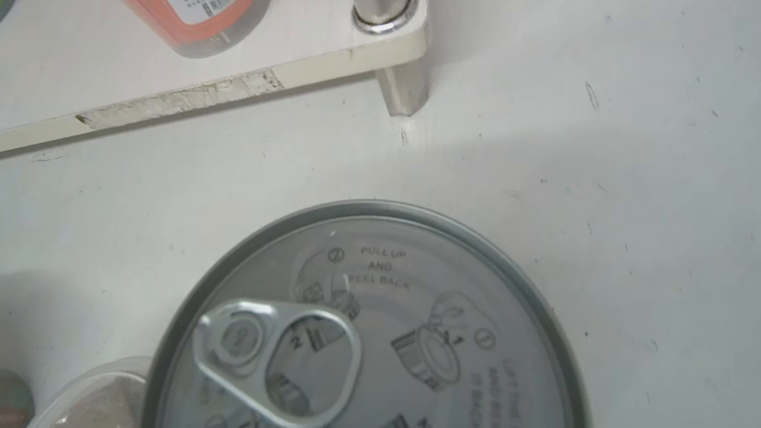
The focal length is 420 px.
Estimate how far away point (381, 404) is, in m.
0.07
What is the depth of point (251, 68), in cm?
20.2
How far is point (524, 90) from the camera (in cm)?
23.2
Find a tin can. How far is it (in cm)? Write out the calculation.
Pixel: (366, 402)
Edges: (151, 371), (577, 371)
Span in the image = 577 − 151 = 426 px
Physical span ≈ 7.5 cm
Depth = focal length × physical span / span in the image = 420 × 7.5 / 426 = 7.4 cm
